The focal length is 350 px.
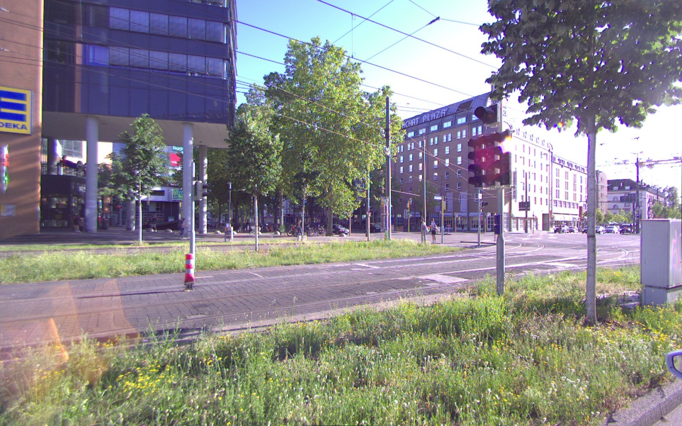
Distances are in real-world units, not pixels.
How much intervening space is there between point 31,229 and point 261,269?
24.1 m

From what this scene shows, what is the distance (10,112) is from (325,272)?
1097 inches

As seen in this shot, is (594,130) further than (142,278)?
No

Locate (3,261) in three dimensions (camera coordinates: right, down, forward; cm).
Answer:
(-1067, 139, 1097)

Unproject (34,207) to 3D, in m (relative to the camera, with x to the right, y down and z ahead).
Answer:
(-22.25, -0.55, 25.22)

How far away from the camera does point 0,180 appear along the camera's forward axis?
2423 cm

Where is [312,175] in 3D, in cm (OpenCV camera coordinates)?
(-258, -315, 2897)

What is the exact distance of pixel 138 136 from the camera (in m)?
22.4

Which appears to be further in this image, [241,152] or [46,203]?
[46,203]

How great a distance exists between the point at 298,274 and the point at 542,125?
7182mm

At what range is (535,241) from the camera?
27693mm

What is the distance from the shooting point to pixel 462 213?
76933 mm

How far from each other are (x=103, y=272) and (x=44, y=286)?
202 cm

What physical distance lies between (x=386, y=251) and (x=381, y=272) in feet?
19.6

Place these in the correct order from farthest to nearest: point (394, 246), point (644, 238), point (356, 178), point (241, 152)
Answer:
point (356, 178) → point (394, 246) → point (241, 152) → point (644, 238)

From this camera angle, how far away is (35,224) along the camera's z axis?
25.2 m

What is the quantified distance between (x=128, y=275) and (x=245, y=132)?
8.35m

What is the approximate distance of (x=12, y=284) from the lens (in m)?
8.46

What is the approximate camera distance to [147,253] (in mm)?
13267

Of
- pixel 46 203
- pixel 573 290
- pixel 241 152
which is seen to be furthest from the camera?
pixel 46 203

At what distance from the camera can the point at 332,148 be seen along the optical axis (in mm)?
35150

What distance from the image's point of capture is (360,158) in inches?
1393

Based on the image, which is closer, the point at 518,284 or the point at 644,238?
the point at 644,238
